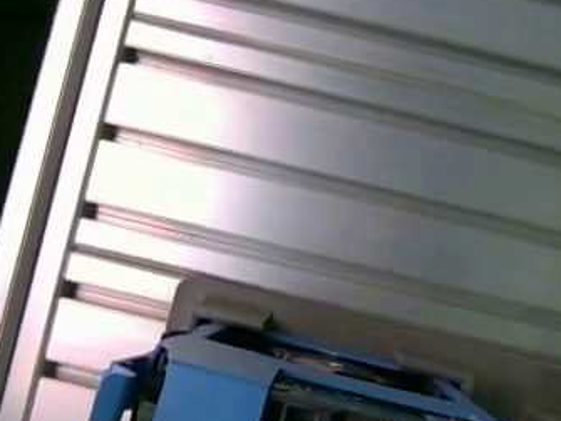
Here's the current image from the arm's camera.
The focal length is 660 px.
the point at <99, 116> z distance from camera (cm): 34
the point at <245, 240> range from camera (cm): 33
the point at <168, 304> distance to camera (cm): 33
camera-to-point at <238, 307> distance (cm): 30
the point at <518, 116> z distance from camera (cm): 32
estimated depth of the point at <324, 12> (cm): 33
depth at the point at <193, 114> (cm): 33
